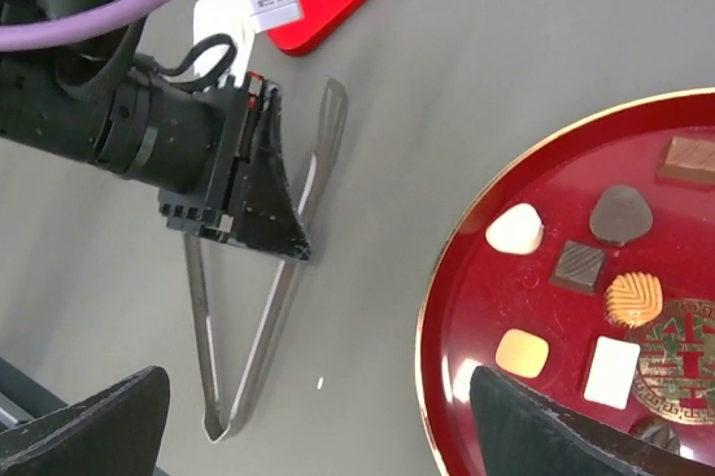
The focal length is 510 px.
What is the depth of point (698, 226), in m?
0.29
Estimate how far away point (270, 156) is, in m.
0.31
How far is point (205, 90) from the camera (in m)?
0.30
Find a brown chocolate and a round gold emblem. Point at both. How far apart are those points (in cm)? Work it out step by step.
Brown chocolate: at (696, 161), depth ≈ 28.7 cm
Round gold emblem: at (689, 379), depth ≈ 28.2 cm
Offset in the image plane ≈ 12.4 cm
Depth offset = 28.7 − 28.2 = 0.5 cm
Total distance = √(offset in the image plane² + depth offset²) = √(12.4² + 0.5²) = 12.4 cm
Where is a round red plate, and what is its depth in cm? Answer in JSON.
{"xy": [488, 292], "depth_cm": 32.9}
